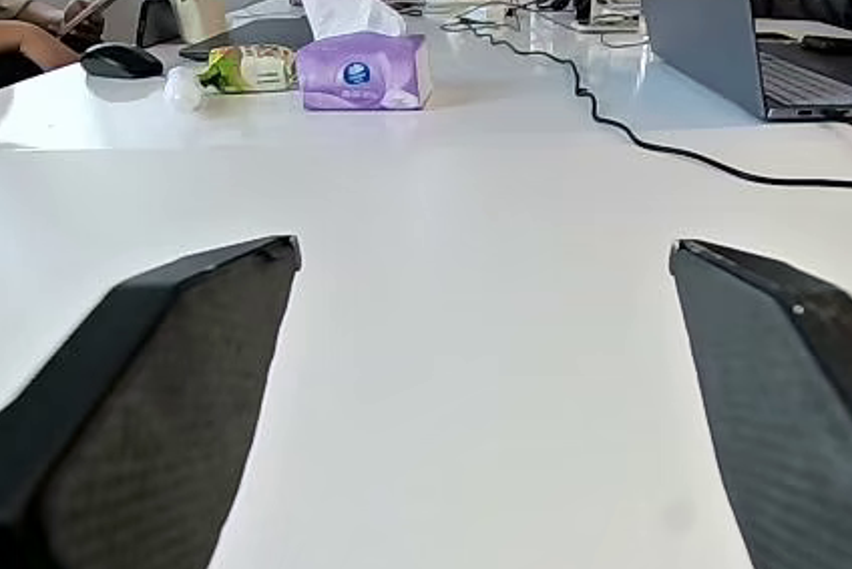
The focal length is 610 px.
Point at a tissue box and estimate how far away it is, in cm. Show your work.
Position in the image: (352, 73)
Opposite edges: (364, 33), (364, 109)
Apparent span = 109 - 33 = 76 px
Real span: about 7.0 cm
Depth = focal length * real span / apparent span = 610 * 7.0 / 76 = 56.2 cm
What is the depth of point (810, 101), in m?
0.555
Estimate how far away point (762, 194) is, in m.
0.391
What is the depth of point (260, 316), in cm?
8.8
